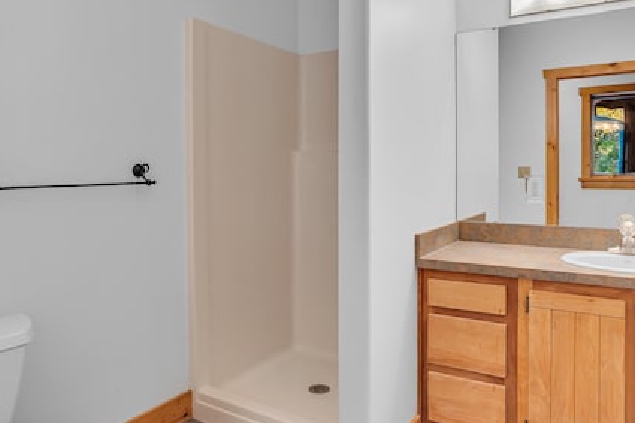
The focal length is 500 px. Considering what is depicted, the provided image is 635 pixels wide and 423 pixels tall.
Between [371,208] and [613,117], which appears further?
[613,117]

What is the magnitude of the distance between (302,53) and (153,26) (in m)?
1.08

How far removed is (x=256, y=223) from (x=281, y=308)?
592 mm

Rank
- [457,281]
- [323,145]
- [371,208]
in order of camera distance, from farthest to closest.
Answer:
[323,145] → [457,281] → [371,208]

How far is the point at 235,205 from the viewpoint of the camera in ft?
8.80

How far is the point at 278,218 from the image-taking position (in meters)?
3.01

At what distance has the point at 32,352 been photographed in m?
1.84

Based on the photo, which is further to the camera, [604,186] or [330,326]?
[330,326]

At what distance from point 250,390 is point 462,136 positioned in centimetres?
168

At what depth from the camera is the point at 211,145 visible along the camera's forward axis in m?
2.51

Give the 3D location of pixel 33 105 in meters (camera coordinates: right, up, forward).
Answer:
(-0.99, 0.37, 1.78)

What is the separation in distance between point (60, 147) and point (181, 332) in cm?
103

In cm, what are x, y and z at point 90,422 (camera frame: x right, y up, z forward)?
(-88, -82, 203)

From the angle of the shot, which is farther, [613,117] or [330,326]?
[330,326]

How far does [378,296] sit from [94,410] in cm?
121

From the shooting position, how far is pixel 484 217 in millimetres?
2478

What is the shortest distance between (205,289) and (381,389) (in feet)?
3.50

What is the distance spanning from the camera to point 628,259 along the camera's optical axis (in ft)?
6.59

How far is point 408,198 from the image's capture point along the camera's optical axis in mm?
2015

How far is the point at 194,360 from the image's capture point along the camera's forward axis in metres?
2.47

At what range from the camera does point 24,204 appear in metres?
1.78

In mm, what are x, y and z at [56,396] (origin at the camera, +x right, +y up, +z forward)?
(-951, -673, 1906)

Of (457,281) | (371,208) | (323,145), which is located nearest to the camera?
(371,208)
